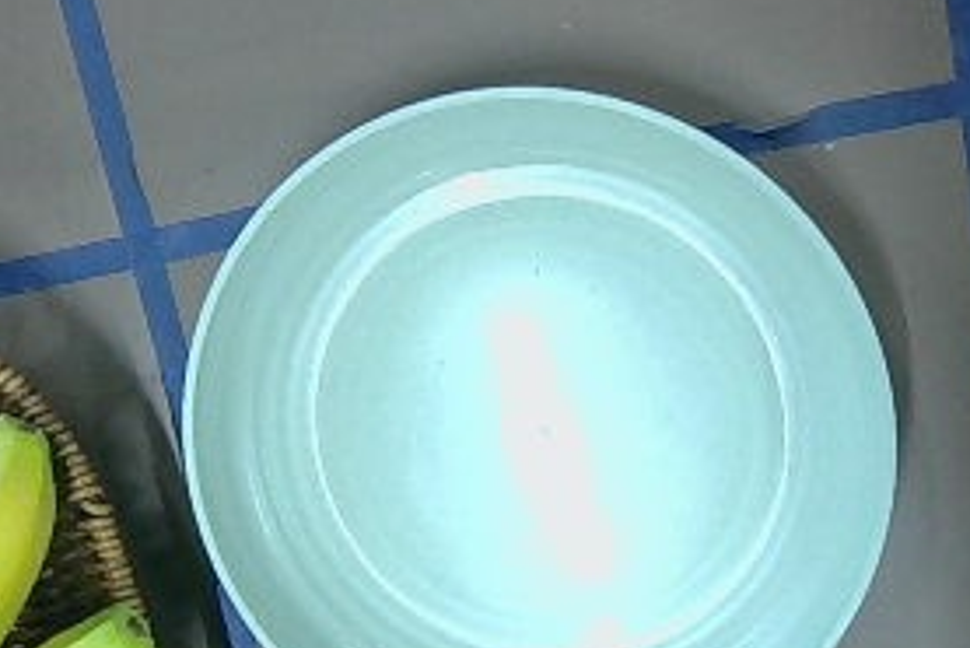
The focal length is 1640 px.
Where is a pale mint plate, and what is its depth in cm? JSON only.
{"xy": [537, 401], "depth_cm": 46.1}
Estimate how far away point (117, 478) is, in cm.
48.6
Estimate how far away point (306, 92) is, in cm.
45.2
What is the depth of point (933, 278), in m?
0.447
